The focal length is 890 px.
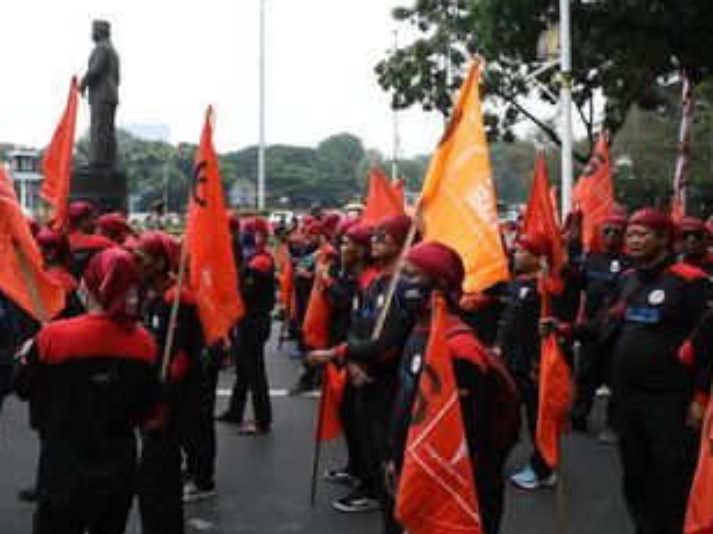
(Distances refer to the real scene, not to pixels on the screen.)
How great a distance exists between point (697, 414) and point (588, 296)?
3988 mm

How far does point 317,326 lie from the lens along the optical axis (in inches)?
285

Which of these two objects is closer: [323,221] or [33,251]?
[33,251]

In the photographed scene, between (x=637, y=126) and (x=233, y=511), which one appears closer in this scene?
(x=233, y=511)

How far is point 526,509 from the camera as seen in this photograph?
6.37m

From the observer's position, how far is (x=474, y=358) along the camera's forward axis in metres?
3.61

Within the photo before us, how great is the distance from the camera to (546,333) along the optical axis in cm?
574

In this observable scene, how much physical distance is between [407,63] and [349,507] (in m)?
23.0

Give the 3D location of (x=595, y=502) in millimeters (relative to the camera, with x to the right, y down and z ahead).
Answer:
(1651, 1643, 6574)

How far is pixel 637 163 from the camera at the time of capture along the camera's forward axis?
42.5 meters

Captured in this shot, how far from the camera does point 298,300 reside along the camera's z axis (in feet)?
38.8

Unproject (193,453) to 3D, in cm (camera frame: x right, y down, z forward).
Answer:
(-116, 132, 626)

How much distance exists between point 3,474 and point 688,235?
5.30m

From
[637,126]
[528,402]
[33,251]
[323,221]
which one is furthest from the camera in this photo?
[637,126]

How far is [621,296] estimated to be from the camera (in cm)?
545

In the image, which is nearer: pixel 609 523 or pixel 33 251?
pixel 33 251

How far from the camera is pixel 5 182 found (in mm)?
4879

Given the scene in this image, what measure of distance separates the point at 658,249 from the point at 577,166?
31.8 m

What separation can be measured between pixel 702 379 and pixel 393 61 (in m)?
24.8

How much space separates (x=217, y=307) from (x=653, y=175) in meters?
38.7

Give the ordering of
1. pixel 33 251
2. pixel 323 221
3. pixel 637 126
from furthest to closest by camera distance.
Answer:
pixel 637 126 → pixel 323 221 → pixel 33 251

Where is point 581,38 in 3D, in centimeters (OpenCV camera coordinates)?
(503, -518, 2044)

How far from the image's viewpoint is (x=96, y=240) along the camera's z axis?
7.25 meters
